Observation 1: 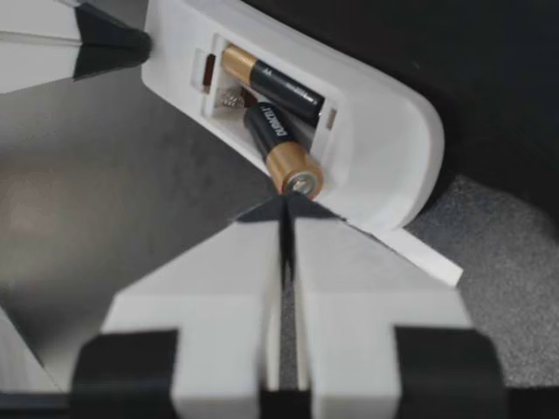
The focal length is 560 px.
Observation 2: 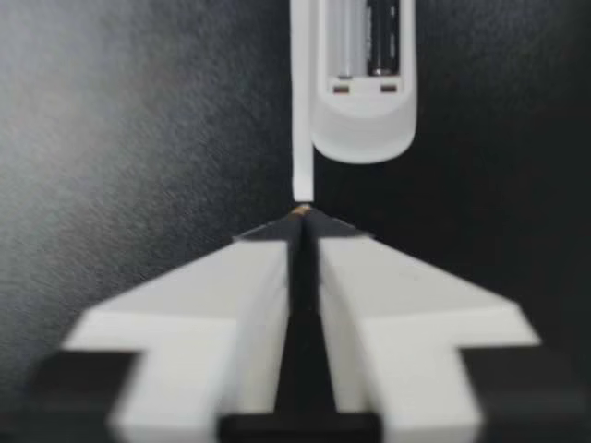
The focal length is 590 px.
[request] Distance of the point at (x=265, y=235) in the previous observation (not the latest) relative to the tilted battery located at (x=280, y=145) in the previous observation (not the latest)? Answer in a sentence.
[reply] The straight-line distance between the tilted battery located at (x=280, y=145) in the previous observation (not the latest) and the point at (x=265, y=235) in the previous observation (not the latest) is 3.2 inches.
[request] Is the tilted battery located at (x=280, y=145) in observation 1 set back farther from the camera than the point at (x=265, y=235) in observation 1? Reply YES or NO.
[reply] YES
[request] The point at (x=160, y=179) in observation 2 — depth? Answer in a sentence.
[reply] The point at (x=160, y=179) in observation 2 is at a depth of 10.7 inches.
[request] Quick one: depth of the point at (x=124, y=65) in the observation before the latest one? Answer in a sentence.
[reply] Seen from the camera, the point at (x=124, y=65) in the observation before the latest one lies at a depth of 8.4 inches.
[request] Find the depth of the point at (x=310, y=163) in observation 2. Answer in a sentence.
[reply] Relative to the camera, the point at (x=310, y=163) in observation 2 sits at a depth of 10.6 inches.
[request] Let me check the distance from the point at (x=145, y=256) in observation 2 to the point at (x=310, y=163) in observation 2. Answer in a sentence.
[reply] As the crow flies, the point at (x=145, y=256) in observation 2 to the point at (x=310, y=163) in observation 2 is 3.4 inches.
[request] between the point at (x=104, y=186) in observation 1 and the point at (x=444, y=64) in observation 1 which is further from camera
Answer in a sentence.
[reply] Depth comparison of the point at (x=104, y=186) in observation 1 and the point at (x=444, y=64) in observation 1: the farther is the point at (x=104, y=186) in observation 1.
